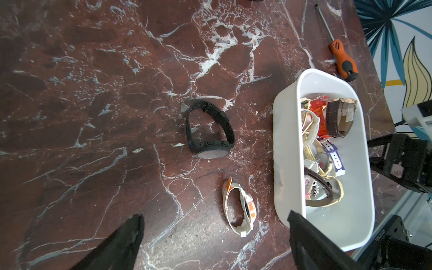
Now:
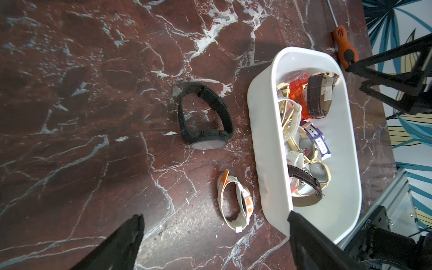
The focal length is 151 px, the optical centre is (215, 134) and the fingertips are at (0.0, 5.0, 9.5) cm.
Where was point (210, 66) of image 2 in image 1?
[214, 84]
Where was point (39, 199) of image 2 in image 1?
[71, 203]
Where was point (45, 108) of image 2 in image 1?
[78, 126]
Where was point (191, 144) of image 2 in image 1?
[197, 154]
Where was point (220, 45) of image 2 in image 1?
[222, 65]
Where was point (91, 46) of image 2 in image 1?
[114, 75]
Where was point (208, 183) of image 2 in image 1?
[214, 190]
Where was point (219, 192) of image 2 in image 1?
[223, 199]
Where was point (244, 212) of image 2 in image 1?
[248, 218]
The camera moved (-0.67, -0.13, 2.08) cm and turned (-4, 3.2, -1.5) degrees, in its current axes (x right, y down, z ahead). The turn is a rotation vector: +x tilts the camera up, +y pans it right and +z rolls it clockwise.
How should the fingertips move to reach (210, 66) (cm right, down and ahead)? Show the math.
In image 1: (214, 84)
Lens distortion: small
Corrected for the turn = (214, 84) rotated by (4, -3.2, 1.5) degrees = (207, 72)
Shift in y = 72 − 66 = 6 px, too small to triangulate
Depth by eye ≈ 21.0 cm
Right of the camera ≈ -0.7 cm
Down from the camera ≈ -8.9 cm
From the fingertips = (right, down, depth) − fingertips = (-0.7, -8.9, 21.0) − (0.0, 5.0, 9.5) = (-0.7, -13.9, 11.5) cm
Between the fingers? no
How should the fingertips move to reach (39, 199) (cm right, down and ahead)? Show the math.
In image 1: (71, 203)
Lens distortion: small
Corrected for the turn = (71, 203) rotated by (4, -3.2, 1.5) degrees = (57, 190)
Shift in x = 57 − 39 = 18 px
Pixels from centre = 57 − 215 = -158 px
Depth = (focal length × move right − pixels from centre × move ahead) ÷ shift = (151 × (-0.67) − (-158) × 2.08) ÷ 18 = (-101.17 − (-328.64)) ÷ 18 = 227.47 ÷ 18 = 12.6 cm
Right of the camera ≈ -14.8 cm
Down from the camera ≈ 5.2 cm
From the fingertips = (right, down, depth) − fingertips = (-14.8, 5.2, 12.6) − (0.0, 5.0, 9.5) = (-14.8, 0.2, 3.1) cm
Between the fingers? no
